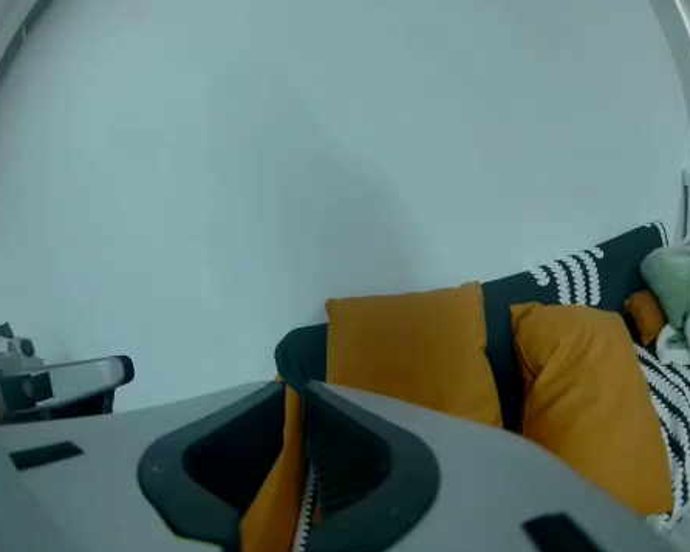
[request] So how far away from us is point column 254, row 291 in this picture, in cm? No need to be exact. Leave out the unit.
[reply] 65
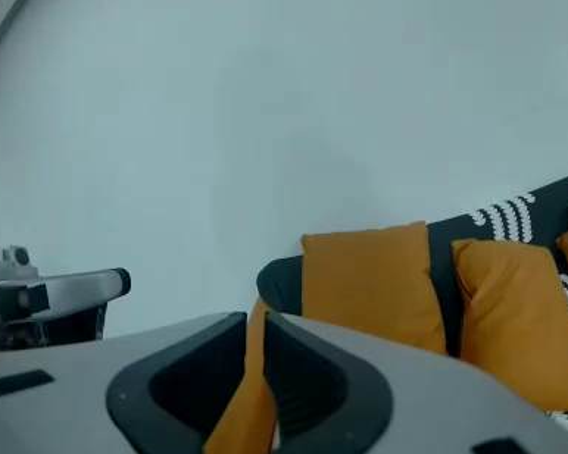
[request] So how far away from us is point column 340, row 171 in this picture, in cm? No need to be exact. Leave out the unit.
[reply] 69
